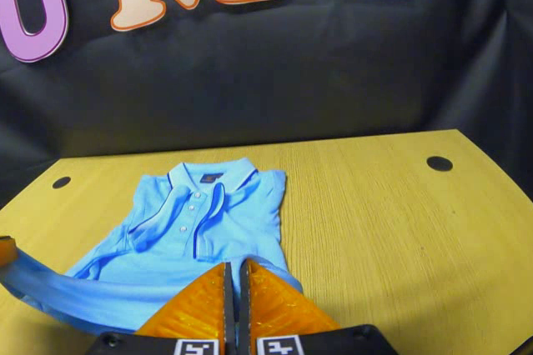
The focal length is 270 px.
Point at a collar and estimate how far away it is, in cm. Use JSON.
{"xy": [235, 169], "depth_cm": 50.4}
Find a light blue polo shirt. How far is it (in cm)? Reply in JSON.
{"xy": [202, 223], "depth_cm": 35.5}
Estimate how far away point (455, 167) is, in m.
0.367
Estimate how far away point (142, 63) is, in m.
0.491
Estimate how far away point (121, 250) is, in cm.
32.6
